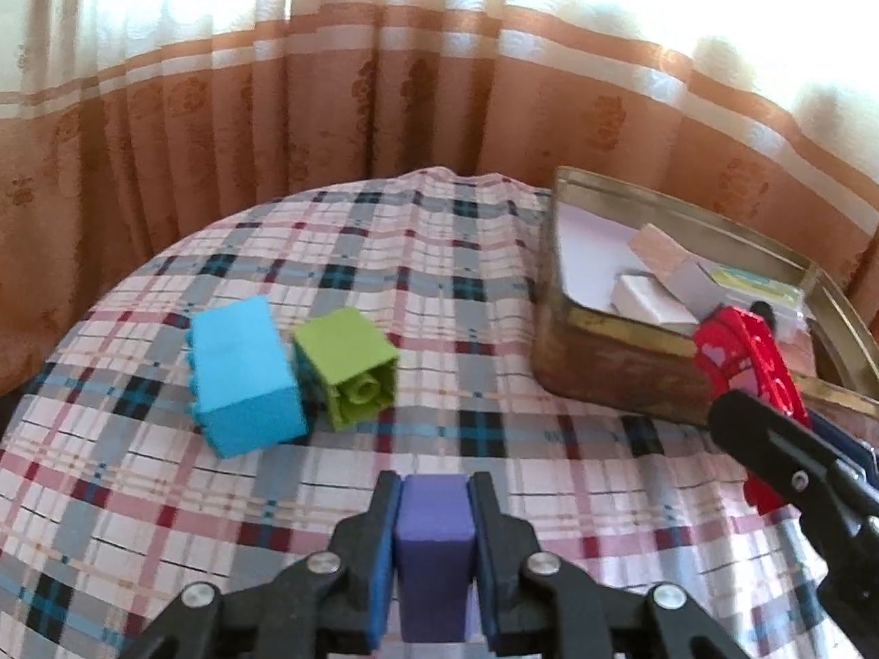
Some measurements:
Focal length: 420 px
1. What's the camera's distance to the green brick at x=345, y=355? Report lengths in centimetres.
15.9cm.
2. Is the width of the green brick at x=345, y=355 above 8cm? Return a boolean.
False
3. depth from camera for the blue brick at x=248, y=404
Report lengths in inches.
5.6in.
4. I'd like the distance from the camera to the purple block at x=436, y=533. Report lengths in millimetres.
88mm.
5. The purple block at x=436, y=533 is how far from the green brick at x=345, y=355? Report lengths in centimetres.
9.1cm.
